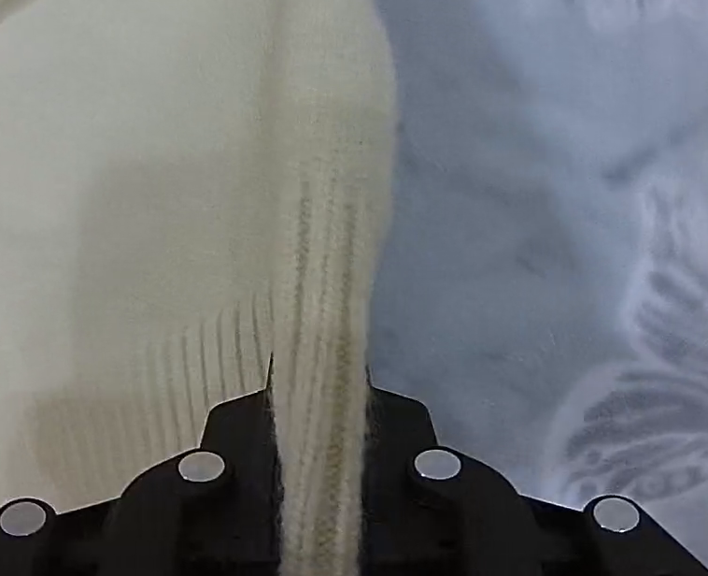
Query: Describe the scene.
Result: A black two-fingered gripper pinches the edge of a cream knitted fabric with ribbed sections. The fabric covers the left side of the view, over a blue-grey surface with a pale leaf-like or wing-like pattern at the right.
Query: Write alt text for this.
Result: A black gripper holds a fold of cream ribbed knit fabric above a patterned blue-grey surface.
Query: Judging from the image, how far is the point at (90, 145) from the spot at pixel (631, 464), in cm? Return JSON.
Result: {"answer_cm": 21.1}
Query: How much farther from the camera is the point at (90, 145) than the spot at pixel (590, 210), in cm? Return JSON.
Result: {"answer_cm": 5.2}
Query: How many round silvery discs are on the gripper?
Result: Four
